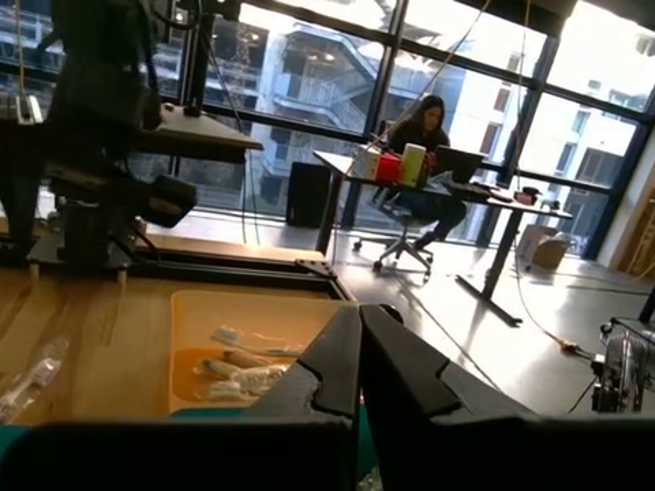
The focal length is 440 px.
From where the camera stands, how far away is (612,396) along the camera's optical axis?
158.5 centimetres

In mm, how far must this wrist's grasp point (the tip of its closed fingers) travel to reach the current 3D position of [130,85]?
294

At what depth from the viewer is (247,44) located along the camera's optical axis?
321.6 centimetres

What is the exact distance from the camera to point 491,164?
157.40 inches

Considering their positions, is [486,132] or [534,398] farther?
[486,132]

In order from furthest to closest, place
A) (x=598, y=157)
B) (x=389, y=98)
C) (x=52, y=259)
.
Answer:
(x=598, y=157) → (x=389, y=98) → (x=52, y=259)

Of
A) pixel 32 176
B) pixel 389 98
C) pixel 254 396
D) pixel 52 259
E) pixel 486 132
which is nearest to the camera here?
pixel 32 176

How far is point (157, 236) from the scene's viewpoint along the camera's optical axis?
29.79 inches

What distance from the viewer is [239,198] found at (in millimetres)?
3554

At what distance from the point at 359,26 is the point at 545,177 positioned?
2.23 m

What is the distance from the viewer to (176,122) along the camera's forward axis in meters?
1.19

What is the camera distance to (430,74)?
3.58 metres

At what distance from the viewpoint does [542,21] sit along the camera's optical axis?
11.716 feet

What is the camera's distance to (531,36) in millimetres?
3661

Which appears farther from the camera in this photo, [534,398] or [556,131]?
[556,131]

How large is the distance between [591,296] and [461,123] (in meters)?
1.87

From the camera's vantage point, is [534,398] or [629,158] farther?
[629,158]

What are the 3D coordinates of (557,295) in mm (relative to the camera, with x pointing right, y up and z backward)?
(1900, -413, -3650)

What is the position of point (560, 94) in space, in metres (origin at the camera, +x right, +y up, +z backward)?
(2.040, 1.323, -3.860)

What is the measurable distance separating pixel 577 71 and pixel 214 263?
420.5cm

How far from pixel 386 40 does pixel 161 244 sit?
10.571 feet

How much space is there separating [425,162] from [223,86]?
1677 millimetres

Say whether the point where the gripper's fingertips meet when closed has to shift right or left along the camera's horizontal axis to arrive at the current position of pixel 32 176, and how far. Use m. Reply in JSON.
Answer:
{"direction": "left", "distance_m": 0.221}

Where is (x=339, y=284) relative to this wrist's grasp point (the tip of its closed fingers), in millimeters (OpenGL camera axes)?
(9, -45, -615)

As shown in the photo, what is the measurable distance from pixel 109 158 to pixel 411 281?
3.04m

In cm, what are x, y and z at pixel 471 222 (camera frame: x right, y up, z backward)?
(133.8, 20.9, -411.6)

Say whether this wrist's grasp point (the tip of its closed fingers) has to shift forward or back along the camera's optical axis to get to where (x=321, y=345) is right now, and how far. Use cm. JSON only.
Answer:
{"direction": "back", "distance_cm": 2.9}
